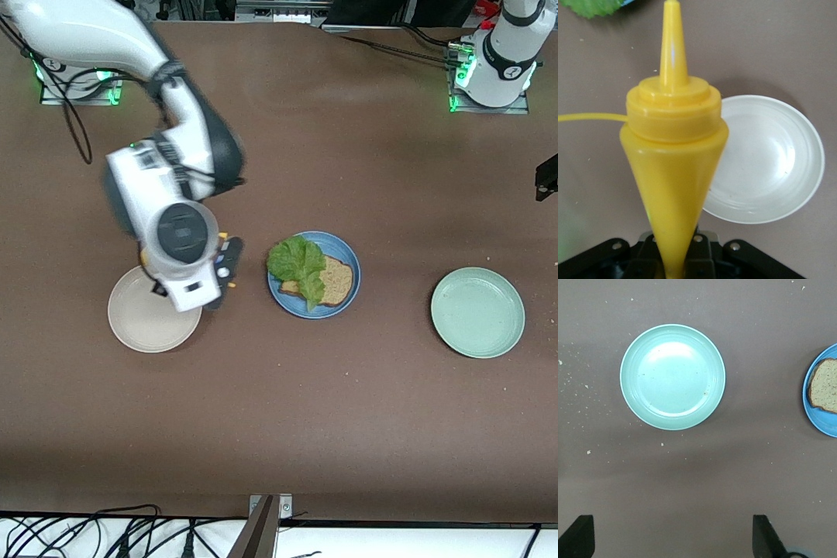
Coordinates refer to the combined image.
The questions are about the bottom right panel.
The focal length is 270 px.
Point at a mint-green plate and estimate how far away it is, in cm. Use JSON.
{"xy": [673, 377], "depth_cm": 52.4}
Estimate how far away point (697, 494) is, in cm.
58.0
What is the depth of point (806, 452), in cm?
57.6
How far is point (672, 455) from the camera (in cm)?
56.0
